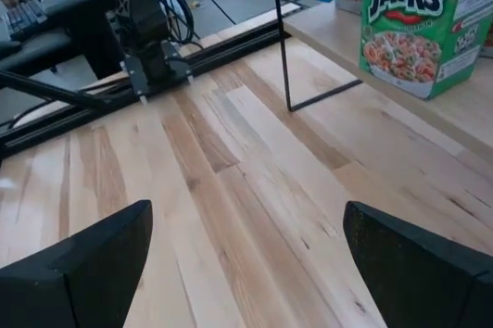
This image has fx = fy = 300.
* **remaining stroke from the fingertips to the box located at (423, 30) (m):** 0.12
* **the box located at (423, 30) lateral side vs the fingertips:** right
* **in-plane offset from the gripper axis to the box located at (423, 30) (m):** 0.12 to the right, 0.07 up
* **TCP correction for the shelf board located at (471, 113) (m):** 0.16 to the right, 0.02 up
